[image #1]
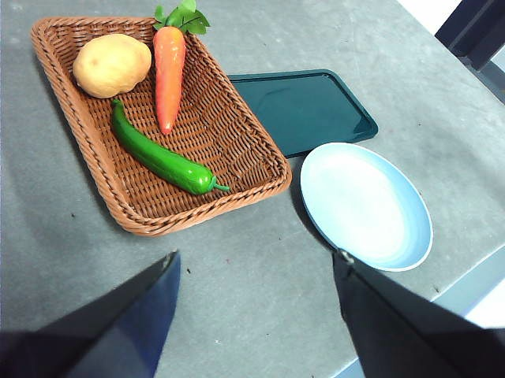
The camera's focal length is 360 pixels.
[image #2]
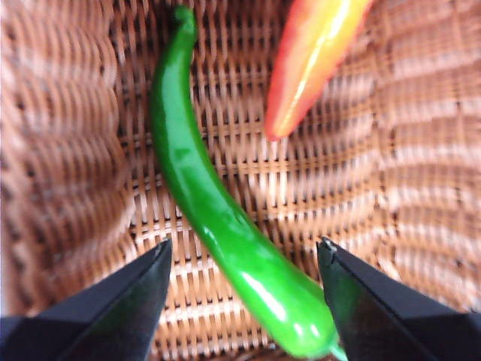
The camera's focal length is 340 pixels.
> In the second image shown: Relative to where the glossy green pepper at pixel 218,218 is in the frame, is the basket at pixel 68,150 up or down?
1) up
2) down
1
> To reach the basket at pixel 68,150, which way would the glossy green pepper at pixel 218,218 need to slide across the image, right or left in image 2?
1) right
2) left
2
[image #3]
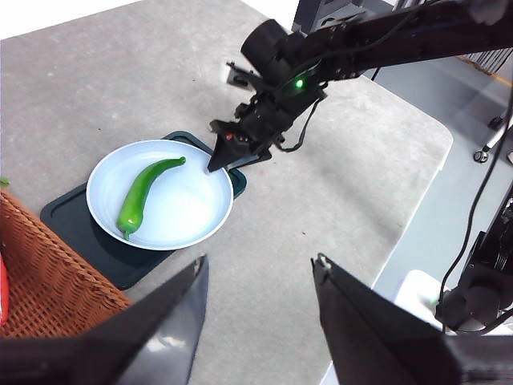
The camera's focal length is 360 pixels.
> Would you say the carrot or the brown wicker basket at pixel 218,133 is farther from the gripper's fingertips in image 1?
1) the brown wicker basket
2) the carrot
2
